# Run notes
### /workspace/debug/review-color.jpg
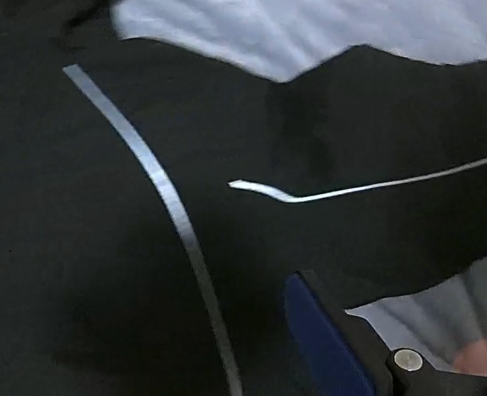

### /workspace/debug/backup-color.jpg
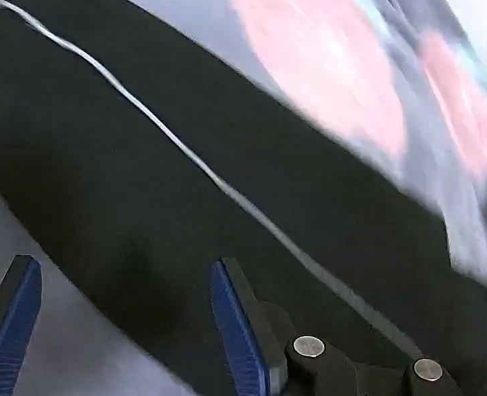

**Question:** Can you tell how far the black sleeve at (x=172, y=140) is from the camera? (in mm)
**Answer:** 241 mm

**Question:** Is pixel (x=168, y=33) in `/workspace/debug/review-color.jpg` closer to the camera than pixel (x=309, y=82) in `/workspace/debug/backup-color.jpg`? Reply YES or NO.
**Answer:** NO

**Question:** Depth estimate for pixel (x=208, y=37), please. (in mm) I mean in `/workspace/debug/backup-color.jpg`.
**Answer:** 301 mm

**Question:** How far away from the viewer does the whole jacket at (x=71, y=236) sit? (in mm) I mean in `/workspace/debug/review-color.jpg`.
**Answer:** 295 mm

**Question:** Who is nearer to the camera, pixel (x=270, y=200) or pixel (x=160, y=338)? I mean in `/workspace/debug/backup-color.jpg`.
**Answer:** pixel (x=160, y=338)

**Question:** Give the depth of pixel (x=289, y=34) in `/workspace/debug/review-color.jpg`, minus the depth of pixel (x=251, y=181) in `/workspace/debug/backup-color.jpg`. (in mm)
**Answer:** 183 mm

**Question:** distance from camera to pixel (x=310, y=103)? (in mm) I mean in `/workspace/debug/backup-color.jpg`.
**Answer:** 346 mm

